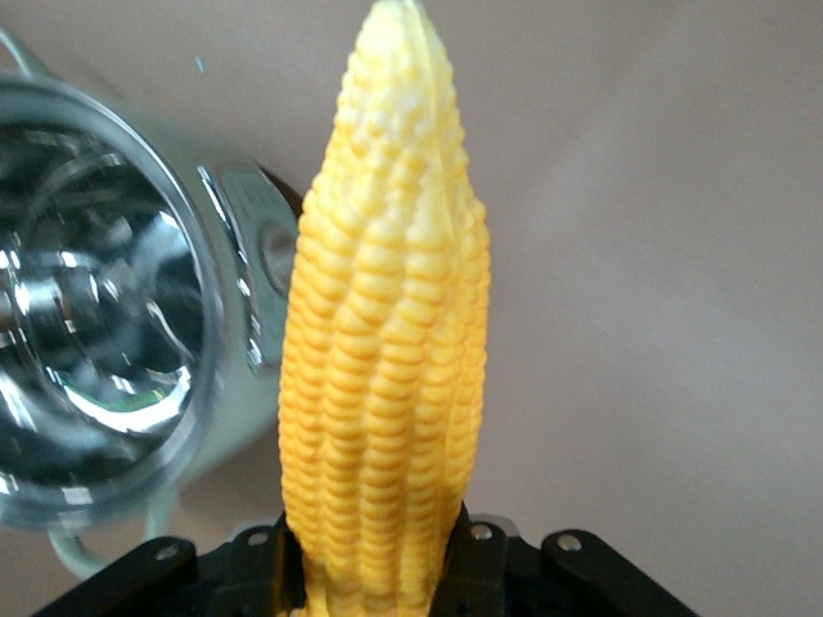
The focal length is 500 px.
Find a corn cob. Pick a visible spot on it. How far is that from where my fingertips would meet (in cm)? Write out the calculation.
Where the fingertips would meet: at (381, 491), depth ≈ 16.4 cm
Corn cob: at (383, 350), depth ≈ 9.3 cm
Ahead = object depth - fingertip depth = 9.3 - 16.4 = -7.1 cm
Right of the fingertips ≈ 0.5 cm
Down from the fingertips ≈ -5.2 cm
Distance = sqrt(ahead^2 + right^2 + down^2) = sqrt((-7.1)^2 + 0.5^2 + (-5.2)^2) = 8.8 cm
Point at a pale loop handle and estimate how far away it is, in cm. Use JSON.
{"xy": [84, 564], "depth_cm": 28.6}
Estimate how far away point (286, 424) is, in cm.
10.8
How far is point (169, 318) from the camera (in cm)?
34.7
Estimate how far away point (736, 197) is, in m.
0.307
